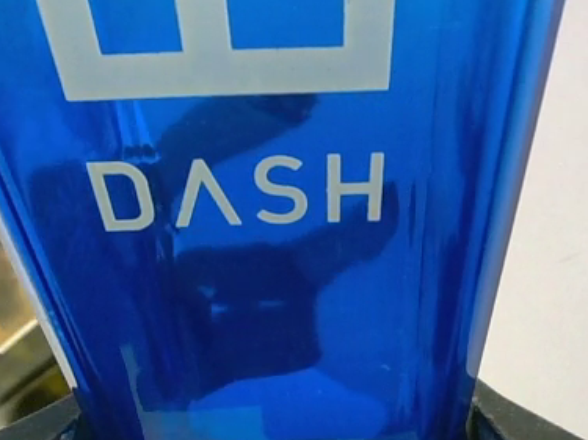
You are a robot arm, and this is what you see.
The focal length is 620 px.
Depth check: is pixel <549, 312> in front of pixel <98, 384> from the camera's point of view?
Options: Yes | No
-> No
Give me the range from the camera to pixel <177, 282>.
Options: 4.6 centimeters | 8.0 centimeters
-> 8.0 centimeters
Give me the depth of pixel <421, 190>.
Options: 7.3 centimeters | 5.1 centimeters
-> 7.3 centimeters
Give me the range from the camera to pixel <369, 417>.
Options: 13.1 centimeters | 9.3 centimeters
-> 9.3 centimeters
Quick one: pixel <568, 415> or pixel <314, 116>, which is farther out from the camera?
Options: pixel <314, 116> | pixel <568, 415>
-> pixel <568, 415>
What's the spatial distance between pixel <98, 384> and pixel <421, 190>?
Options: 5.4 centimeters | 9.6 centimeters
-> 5.4 centimeters
